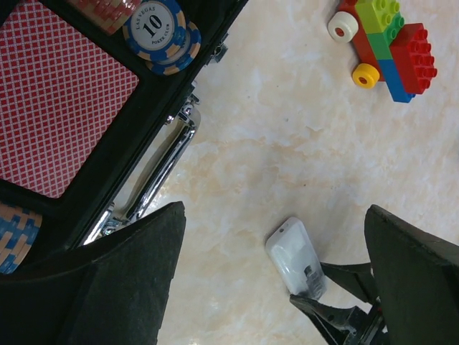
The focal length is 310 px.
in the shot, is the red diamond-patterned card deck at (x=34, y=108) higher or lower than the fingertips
Higher
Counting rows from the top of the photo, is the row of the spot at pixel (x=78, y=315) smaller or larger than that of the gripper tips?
Larger
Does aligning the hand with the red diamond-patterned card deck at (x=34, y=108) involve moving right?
No
